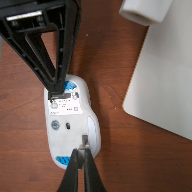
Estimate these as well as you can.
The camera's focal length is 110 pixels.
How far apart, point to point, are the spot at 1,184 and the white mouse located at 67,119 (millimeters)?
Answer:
approximately 142 millimeters
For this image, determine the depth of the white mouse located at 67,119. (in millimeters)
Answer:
approximately 122 millimeters
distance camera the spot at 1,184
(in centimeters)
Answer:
approximately 14.2 centimeters
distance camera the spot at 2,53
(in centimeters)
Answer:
approximately 15.8 centimeters
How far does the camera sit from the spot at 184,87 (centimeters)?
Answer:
approximately 16.3 centimeters
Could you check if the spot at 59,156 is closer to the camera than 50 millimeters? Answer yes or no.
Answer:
no
